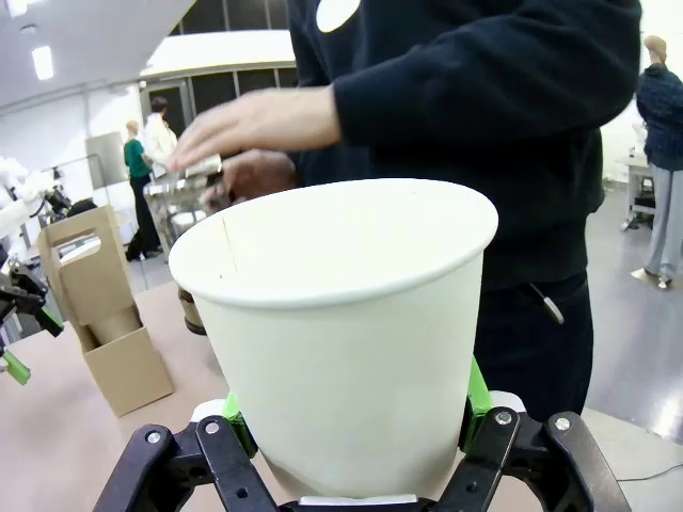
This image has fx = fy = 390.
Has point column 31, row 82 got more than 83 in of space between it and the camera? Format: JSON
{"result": true}
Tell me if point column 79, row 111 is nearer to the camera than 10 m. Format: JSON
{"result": true}
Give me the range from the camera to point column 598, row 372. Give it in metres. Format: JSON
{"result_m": 1.500}
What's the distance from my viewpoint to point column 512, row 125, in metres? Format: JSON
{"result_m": 0.246}
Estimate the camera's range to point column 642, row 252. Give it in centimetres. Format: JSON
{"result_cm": 259.4}
